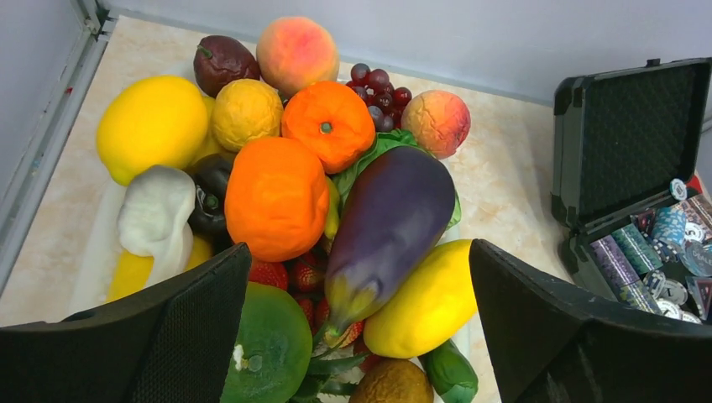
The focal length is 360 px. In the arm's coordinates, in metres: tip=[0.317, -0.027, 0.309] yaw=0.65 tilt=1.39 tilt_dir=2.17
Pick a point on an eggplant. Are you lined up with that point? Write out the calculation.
Eggplant: pixel (399, 206)
Spot straight below the gripper: (314, 314)
Error right in the image ≈ 0.042 m
Error up in the image ≈ 0.059 m
Image right, in the arm's axes = (cos(yaw), sin(yaw)) = (cos(0.65), sin(0.65)) = (0.796, 0.605)
Image up, in the arm's axes = (-sin(yaw), cos(yaw)) = (-0.605, 0.796)
Move = error right × image right + error up × image up = 0.042 × (0.796, 0.605) + 0.059 × (-0.605, 0.796) = (-0.002, 0.072) m
Goal = tip + move = (0.317, -0.027) + (-0.002, 0.072) = (0.315, 0.045) m
Distance to move = √((-0.002)² + 0.072²) = 0.072 m
Lined up (within 0.02 m)? 0.072 ≥ 0.02, so no
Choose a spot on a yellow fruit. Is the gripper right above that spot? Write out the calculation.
Yellow fruit: pixel (152, 129)
Spot straight below the gripper: (314, 314)
Error right in the image ≈ -0.123 m
Error up in the image ≈ 0.105 m
Image right, in the arm's axes = (cos(yaw), sin(yaw)) = (cos(0.65), sin(0.65)) = (0.796, 0.605)
Image up, in the arm's axes = (-sin(yaw), cos(yaw)) = (-0.605, 0.796)
Move = error right × image right + error up × image up = -0.123 × (0.796, 0.605) + 0.105 × (-0.605, 0.796) = (-0.161, 0.009) m
Goal = tip + move = (0.317, -0.027) + (-0.161, 0.009) = (0.156, -0.018) m
Distance to move = √((-0.161)² + 0.009²) = 0.161 m
Lined up (within 0.02 m)? 0.161 ≥ 0.02, so no
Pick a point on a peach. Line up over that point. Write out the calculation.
Peach: pixel (297, 52)
Spot straight below the gripper: (314, 314)
Error right in the image ≈ -0.035 m
Error up in the image ≈ 0.211 m
Image right, in the arm's axes = (cos(yaw), sin(yaw)) = (cos(0.65), sin(0.65)) = (0.796, 0.605)
Image up, in the arm's axes = (-sin(yaw), cos(yaw)) = (-0.605, 0.796)
Move = error right × image right + error up × image up = -0.035 × (0.796, 0.605) + 0.211 × (-0.605, 0.796) = (-0.156, 0.147) m
Goal = tip + move = (0.317, -0.027) + (-0.156, 0.147) = (0.161, 0.120) m
Distance to move = √((-0.156)² + 0.147²) = 0.214 m
Lined up before the move (within 0.02 m)? 0.214 ≥ 0.02, so no
